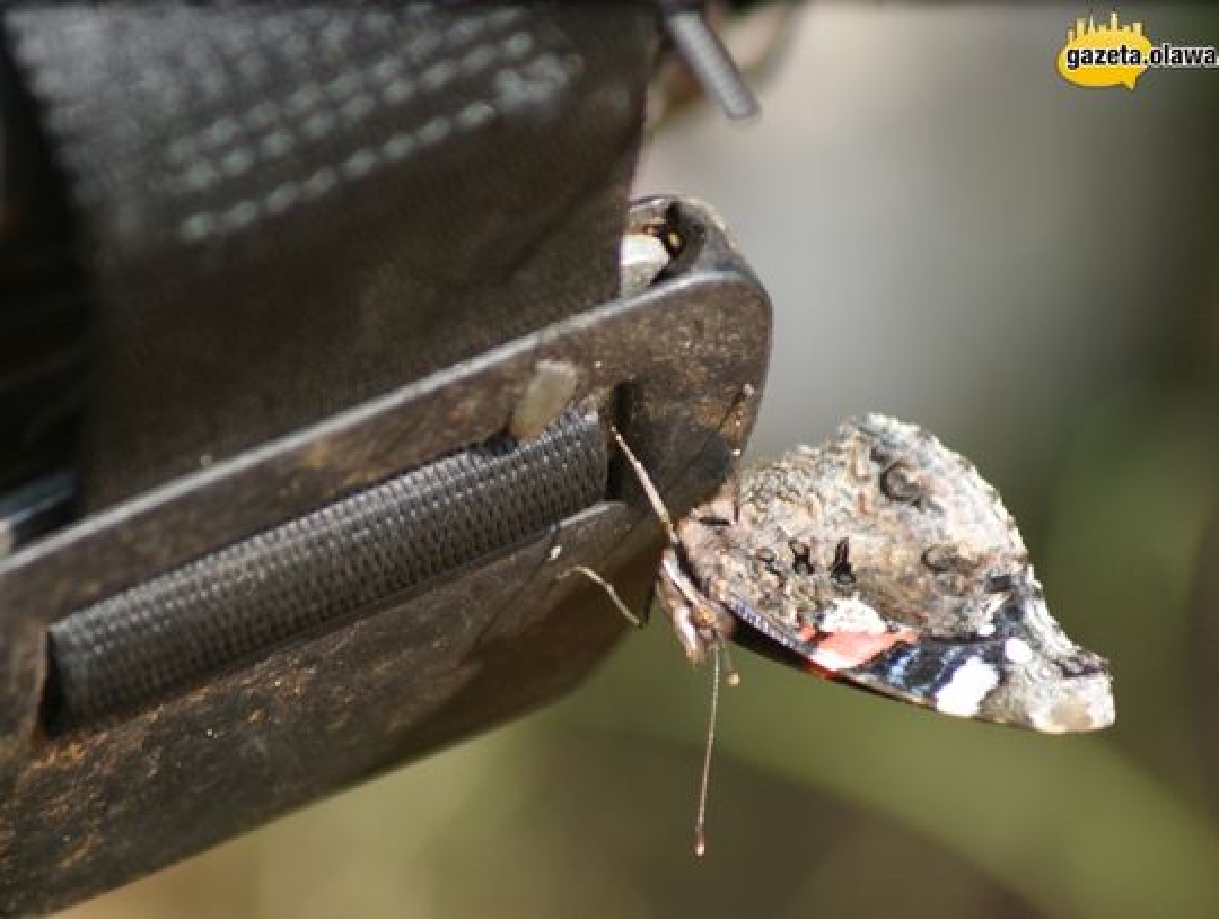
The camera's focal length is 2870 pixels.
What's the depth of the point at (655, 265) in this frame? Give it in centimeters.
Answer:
I'd say 16 cm.
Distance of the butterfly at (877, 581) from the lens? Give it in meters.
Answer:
The butterfly at (877, 581) sits about 0.19 m away.
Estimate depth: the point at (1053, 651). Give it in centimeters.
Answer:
I'd say 19 cm.
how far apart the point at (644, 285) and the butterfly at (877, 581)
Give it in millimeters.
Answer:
roughly 39 mm
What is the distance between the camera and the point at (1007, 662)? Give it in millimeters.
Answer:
Its depth is about 188 mm.
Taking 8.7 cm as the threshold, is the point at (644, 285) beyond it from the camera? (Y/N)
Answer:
Y
